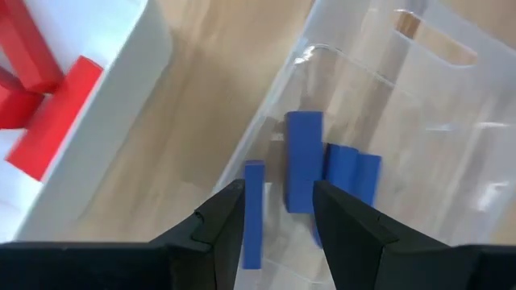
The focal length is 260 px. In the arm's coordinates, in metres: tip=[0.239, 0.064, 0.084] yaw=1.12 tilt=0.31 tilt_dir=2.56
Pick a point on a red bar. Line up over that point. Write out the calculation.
Red bar: at (20, 101)
Going straight down, the gripper lands at: (267, 166)
Error right in the picture: about -0.170 m
Error up in the picture: about 0.048 m
Picture right, in the arm's axes = (cos(yaw), sin(yaw)) = (cos(1.12), sin(1.12)) = (0.436, 0.900)
Picture up, in the arm's axes = (-sin(yaw), cos(yaw)) = (-0.900, 0.436)
Move = error right * picture right + error up * picture up = -0.170 * (0.436, 0.900) + 0.048 * (-0.900, 0.436) = (-0.117, -0.132) m
New position = tip + move = (0.239, 0.064) + (-0.117, -0.132) = (0.122, -0.068) m
Distance to move = sqrt((-0.117)^2 + (-0.132)^2) = 0.176 m
Already lined up (within 0.02 m)? 0.176 >= 0.02, so no
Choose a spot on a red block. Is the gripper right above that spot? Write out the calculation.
Red block: at (33, 153)
Going straight down, the gripper lands at: (267, 166)
Error right in the picture: about -0.165 m
Error up in the picture: about 0.012 m
Picture right, in the arm's axes = (cos(yaw), sin(yaw)) = (cos(1.12), sin(1.12)) = (0.436, 0.900)
Picture up, in the arm's axes = (-sin(yaw), cos(yaw)) = (-0.900, 0.436)
Move = error right * picture right + error up * picture up = -0.165 * (0.436, 0.900) + 0.012 * (-0.900, 0.436) = (-0.083, -0.143) m
New position = tip + move = (0.239, 0.064) + (-0.083, -0.143) = (0.156, -0.079) m
Distance to move = sqrt((-0.083)^2 + (-0.143)^2) = 0.165 m
Lined up (within 0.02 m)? 0.165 >= 0.02, so no
